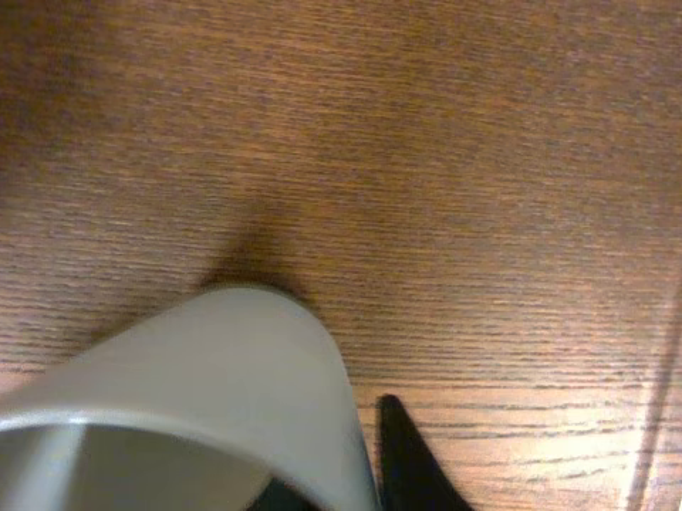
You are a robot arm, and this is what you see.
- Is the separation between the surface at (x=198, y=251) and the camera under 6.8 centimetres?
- No.
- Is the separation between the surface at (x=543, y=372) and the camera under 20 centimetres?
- Yes.
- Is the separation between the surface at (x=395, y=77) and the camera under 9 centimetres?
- No.
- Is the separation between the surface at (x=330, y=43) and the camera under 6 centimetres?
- No.
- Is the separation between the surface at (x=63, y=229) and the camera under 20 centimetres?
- Yes.
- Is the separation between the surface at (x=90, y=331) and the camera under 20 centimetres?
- Yes.
